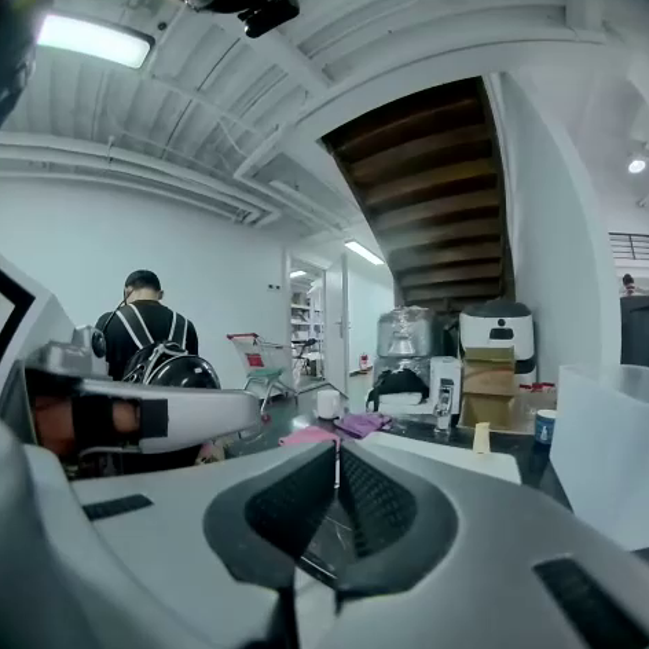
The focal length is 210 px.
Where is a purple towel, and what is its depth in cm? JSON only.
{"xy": [358, 425], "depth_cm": 64.4}
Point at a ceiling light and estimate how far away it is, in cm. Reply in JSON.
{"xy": [354, 246], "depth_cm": 311.1}
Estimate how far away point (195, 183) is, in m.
1.369
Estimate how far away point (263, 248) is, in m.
2.415
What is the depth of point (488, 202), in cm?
132.8
